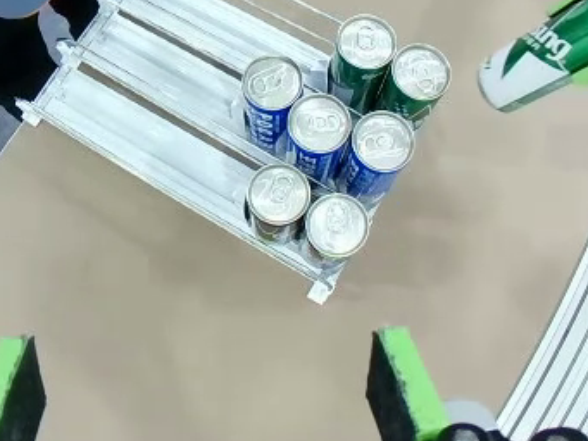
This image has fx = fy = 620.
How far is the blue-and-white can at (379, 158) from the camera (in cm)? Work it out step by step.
Physical size ≈ 4.6 cm
Edges: (350, 144), (401, 169)
Apparent size = √((401 − 350)² + (169 − 144)²) = 57 px
Depth = focal length × physical size ÷ apparent size = 620 × 4.6 ÷ 57 = 50.0 cm
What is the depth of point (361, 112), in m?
0.58
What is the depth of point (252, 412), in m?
0.57
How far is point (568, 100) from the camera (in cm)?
62.1
